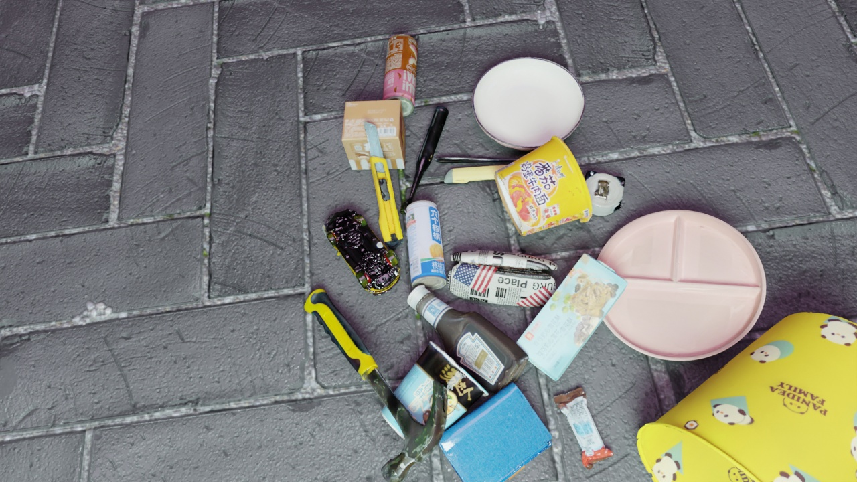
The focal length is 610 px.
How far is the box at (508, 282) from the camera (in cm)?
92.9
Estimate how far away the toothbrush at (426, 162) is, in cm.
104.4
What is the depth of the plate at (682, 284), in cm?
88.8
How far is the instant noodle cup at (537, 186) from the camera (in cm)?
94.6
